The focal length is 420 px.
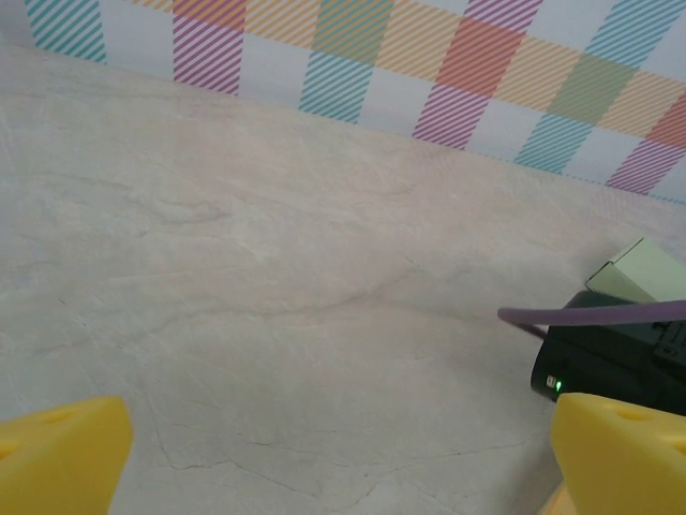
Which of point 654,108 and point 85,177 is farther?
point 654,108

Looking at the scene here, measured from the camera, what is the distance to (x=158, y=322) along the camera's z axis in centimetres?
32.4

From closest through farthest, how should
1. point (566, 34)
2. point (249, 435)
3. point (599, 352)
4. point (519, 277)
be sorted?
point (599, 352)
point (249, 435)
point (519, 277)
point (566, 34)

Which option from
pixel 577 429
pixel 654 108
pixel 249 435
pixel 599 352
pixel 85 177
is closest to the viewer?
pixel 577 429

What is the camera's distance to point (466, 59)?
55.9 centimetres

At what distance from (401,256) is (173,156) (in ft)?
0.888

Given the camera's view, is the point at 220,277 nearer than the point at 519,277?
Yes

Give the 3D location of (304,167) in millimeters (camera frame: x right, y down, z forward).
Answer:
(-38, -109, 505)

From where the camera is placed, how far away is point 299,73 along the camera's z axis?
1.871 ft

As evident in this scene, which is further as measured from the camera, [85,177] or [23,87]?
[23,87]

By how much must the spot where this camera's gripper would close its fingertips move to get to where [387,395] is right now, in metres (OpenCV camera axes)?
(0.039, 0.072, 0.239)

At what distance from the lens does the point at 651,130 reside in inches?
25.00

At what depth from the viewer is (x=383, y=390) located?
0.333m

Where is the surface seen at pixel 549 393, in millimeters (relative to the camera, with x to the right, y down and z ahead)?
(124, 78, 244)

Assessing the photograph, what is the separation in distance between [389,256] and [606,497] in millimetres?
365

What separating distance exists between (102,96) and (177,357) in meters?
0.367

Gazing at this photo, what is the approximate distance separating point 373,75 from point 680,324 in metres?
0.474

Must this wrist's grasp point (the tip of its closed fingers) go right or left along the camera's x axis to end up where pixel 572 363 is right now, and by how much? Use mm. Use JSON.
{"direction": "right", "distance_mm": 131}

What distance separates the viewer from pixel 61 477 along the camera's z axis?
72mm

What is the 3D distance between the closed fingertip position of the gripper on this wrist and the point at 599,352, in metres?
0.193

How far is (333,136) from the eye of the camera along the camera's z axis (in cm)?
56.8

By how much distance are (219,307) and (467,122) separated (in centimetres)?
46.9

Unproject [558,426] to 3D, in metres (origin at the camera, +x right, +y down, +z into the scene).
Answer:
(0.049, 0.037, 0.093)

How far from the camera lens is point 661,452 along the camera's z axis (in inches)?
2.55

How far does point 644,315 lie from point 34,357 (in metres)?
0.371

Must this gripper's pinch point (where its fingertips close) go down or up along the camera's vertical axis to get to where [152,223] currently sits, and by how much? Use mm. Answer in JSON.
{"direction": "up", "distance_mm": 68}

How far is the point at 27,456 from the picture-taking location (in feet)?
0.214
